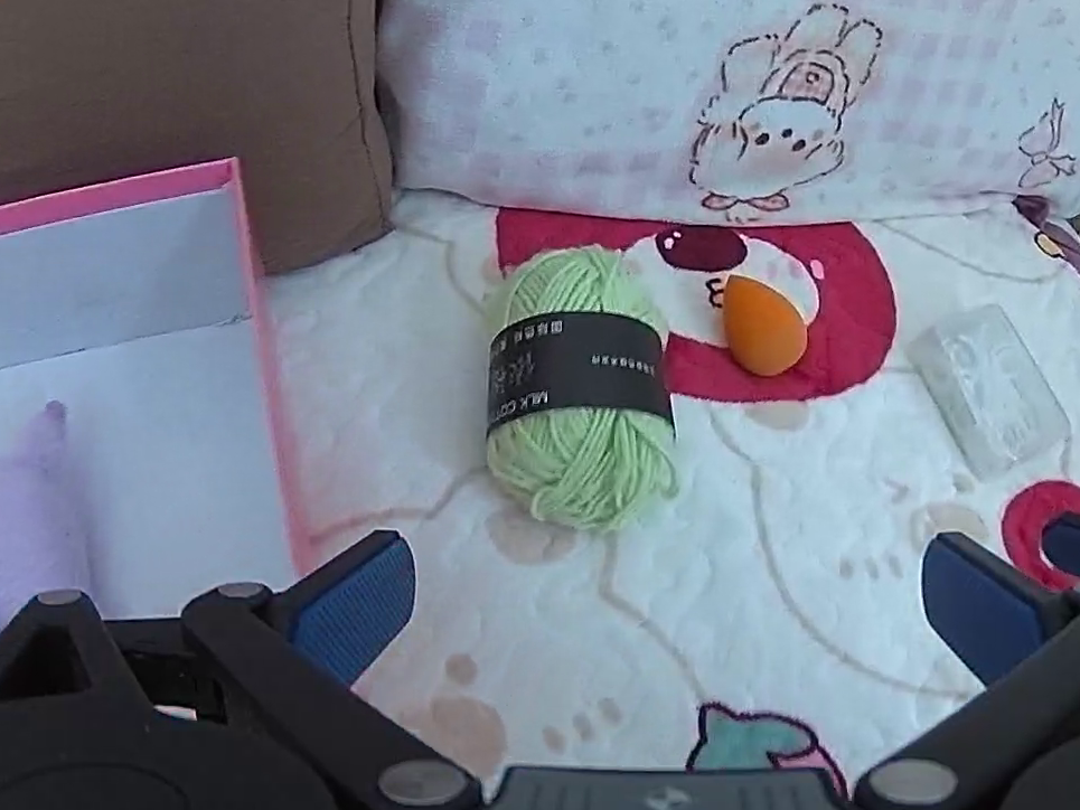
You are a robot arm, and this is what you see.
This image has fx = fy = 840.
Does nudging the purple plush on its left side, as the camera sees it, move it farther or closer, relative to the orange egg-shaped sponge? Closer.
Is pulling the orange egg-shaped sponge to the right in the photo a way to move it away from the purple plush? Yes.
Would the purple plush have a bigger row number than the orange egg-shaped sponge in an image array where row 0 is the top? Yes.
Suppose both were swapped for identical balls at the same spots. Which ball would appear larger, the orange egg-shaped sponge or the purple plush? The purple plush.
